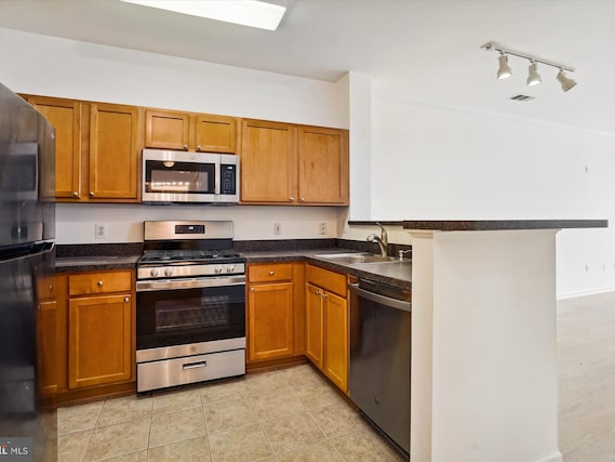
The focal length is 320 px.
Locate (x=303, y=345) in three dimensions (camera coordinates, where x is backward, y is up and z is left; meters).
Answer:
(-2.67, -0.95, 0.04)

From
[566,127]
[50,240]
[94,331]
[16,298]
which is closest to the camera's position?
[16,298]

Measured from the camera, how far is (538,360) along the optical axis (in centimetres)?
154

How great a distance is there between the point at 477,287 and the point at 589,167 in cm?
551

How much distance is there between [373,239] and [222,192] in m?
1.31

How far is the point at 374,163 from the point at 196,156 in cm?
192

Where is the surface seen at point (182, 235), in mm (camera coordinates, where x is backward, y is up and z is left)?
(-2766, -37, 1085)

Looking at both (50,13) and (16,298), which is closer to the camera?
(16,298)

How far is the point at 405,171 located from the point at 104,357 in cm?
334

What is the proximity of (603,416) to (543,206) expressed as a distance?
352cm

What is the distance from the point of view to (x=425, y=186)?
3873 mm

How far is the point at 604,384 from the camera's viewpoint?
238cm

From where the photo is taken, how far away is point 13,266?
1.00m

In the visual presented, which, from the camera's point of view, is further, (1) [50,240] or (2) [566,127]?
(2) [566,127]

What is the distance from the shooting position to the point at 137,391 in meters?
2.21

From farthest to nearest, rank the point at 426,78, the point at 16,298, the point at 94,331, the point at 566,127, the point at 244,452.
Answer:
the point at 566,127, the point at 426,78, the point at 94,331, the point at 244,452, the point at 16,298

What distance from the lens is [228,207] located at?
9.92 feet

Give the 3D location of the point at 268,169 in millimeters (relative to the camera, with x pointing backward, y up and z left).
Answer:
(-2869, 551, 349)

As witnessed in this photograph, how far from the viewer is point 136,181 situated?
2480mm

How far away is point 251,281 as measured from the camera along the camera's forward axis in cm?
252

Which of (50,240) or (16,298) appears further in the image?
(50,240)

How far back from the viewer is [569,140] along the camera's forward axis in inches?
196

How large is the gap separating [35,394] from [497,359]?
73.6 inches
